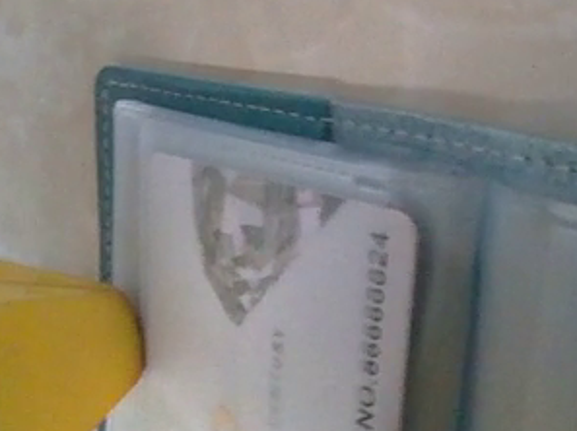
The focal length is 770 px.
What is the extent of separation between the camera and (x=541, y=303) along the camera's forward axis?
8.7cm

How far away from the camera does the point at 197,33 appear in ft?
0.41

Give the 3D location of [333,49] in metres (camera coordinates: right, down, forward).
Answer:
(0.006, -0.022, 0.104)

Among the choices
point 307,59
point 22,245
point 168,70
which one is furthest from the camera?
point 22,245

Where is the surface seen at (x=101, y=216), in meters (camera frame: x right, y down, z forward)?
(-0.036, 0.000, 0.151)

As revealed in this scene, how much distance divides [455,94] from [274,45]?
0.03 m

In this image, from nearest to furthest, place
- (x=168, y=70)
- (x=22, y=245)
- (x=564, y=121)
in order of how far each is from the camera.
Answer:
(x=564, y=121) < (x=168, y=70) < (x=22, y=245)

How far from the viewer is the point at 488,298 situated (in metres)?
0.09

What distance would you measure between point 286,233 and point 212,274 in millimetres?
19

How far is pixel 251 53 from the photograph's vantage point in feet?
0.38

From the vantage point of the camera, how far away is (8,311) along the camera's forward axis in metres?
0.11

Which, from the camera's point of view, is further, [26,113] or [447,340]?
[26,113]

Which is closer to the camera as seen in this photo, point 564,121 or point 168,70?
point 564,121

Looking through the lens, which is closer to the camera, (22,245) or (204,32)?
(204,32)

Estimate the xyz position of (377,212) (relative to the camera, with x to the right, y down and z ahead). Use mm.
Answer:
(11, 0, 97)

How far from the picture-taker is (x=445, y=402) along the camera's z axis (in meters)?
0.10

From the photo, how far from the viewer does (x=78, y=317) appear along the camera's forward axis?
124mm

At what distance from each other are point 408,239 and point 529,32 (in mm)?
28

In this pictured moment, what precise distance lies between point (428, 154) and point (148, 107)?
59 mm

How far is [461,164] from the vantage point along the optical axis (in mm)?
92

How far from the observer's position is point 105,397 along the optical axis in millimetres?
128

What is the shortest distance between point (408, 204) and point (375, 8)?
2.5 cm
